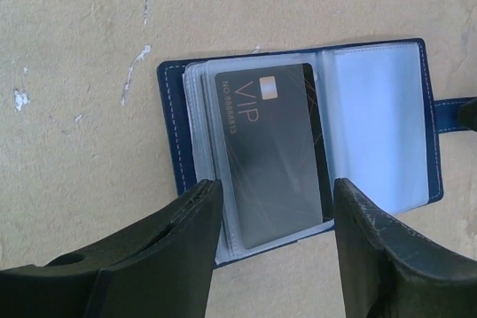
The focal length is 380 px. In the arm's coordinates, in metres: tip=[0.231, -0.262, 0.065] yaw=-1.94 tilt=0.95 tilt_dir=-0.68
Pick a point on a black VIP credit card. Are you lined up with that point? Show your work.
Black VIP credit card: pixel (274, 151)
Spot straight below the gripper: (248, 179)
Gap right in the picture ~ 0.014 m
Gap up in the picture ~ 0.014 m
Picture right, in the arm's axes = (cos(yaw), sin(yaw)) = (cos(-1.94), sin(-1.94)) = (-0.361, -0.933)
Picture up, in the arm's axes = (-sin(yaw), cos(yaw)) = (0.933, -0.361)
Move = gap right * picture right + gap up * picture up = 0.014 * (-0.361, -0.933) + 0.014 * (0.933, -0.361) = (0.008, -0.018) m
Goal = tip + move = (0.231, -0.262) + (0.008, -0.018) = (0.239, -0.280) m
Distance to move = sqrt(0.008**2 + (-0.018)**2) = 0.01970 m
Lined up (within 0.02 m)? 0.01970 < 0.02, so yes
